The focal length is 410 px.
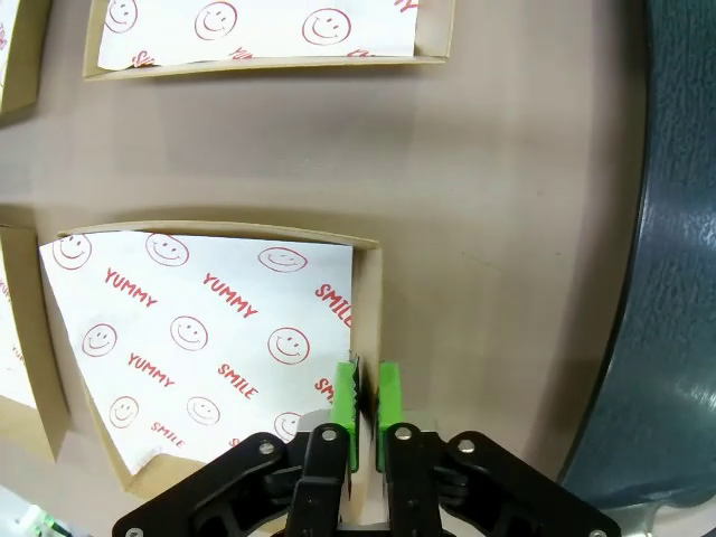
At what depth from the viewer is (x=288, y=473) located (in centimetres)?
9.4

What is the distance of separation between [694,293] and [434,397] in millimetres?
132

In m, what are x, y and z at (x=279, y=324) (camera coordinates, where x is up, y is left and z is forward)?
(-0.019, 0.031, 0.154)

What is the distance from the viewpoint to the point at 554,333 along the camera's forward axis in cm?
15.8

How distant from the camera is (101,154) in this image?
15.2cm

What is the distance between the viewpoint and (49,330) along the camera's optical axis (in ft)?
0.60

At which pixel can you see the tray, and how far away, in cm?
(671, 280), 14.0 cm

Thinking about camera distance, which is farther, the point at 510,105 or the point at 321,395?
the point at 321,395

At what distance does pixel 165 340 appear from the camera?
0.16 m

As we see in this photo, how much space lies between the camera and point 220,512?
0.08 metres

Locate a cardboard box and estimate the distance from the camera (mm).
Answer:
(367, 290), 145 mm

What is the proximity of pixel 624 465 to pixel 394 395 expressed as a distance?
155 millimetres

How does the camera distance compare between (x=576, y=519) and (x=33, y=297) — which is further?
(x=33, y=297)

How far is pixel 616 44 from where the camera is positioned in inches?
4.78

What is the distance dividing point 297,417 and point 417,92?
0.462 ft

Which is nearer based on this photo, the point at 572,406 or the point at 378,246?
the point at 378,246

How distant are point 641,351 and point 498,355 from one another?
70 mm

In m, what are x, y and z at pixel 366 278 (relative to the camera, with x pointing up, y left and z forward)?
(0.000, -0.003, 0.145)

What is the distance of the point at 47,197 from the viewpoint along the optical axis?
0.524ft
